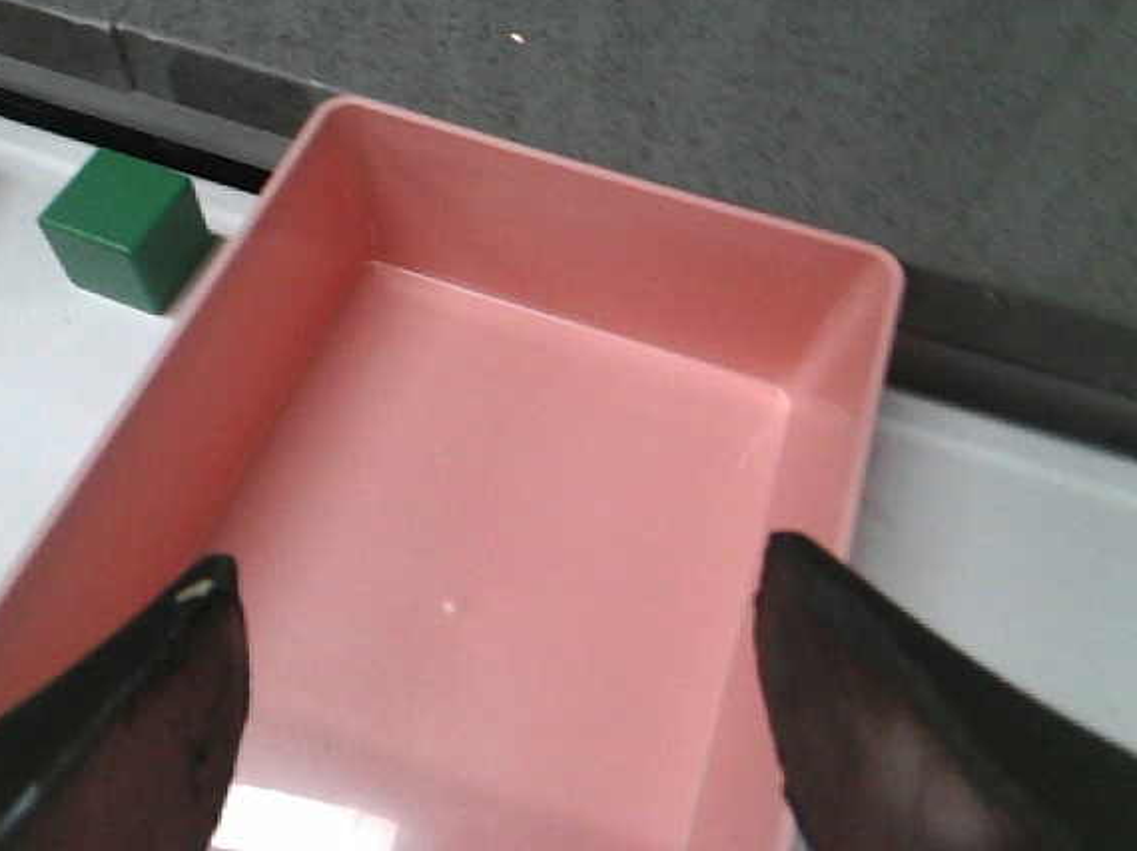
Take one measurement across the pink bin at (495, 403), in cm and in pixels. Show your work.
Real size ≈ 25.8 cm
Edge pixels: (341, 808), (479, 135)
Apparent size = sqrt((479 - 341)^2 + (808 - 135)^2) = 687 px
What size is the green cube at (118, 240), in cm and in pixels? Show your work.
Real size ≈ 7.0 cm
Edge pixels: (84, 287), (171, 171)
Apparent size = sqrt((171 - 84)^2 + (287 - 171)^2) = 145 px
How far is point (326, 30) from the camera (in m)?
0.43
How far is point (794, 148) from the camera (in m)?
0.41
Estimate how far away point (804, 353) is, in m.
0.43
